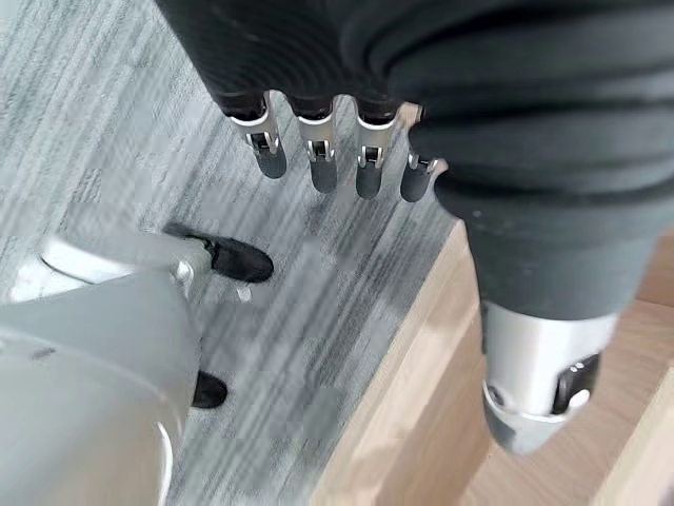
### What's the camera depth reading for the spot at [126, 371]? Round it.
Approximately 0.14 m

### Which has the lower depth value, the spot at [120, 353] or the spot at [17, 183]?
The spot at [120, 353]

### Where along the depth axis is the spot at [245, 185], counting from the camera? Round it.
Approximately 0.57 m

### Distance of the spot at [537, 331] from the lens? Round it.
Approximately 0.06 m

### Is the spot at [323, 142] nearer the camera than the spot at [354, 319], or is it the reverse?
The spot at [323, 142]

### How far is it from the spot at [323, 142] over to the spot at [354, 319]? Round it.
Approximately 0.54 m

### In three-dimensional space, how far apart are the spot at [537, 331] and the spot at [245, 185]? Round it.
Approximately 0.57 m

